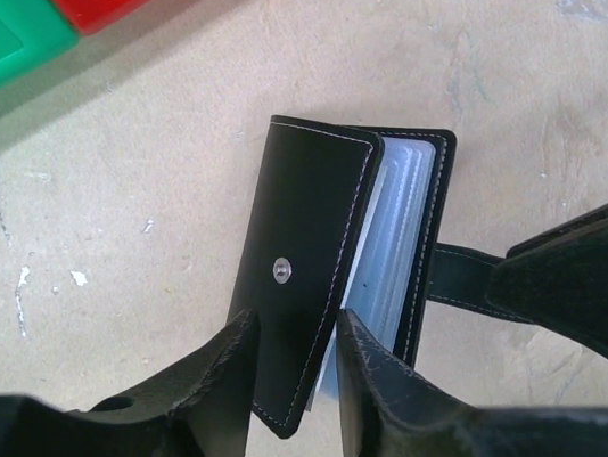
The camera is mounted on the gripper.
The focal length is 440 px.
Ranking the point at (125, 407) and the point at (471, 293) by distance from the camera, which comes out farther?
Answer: the point at (471, 293)
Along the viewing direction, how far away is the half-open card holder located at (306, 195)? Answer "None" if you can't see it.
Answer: about 15.4 cm
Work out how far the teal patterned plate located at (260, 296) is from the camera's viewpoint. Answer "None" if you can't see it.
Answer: None
